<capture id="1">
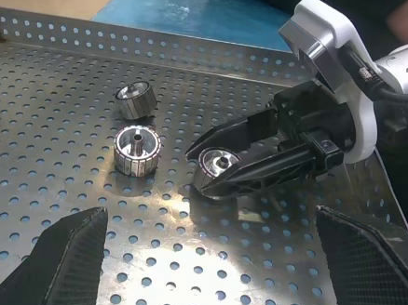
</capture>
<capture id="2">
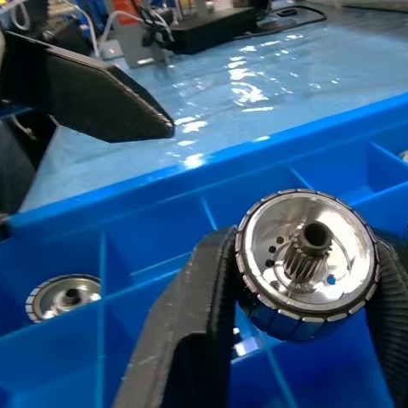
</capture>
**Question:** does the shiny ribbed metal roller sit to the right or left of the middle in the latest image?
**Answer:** Right

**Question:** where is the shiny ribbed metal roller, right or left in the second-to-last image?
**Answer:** Left

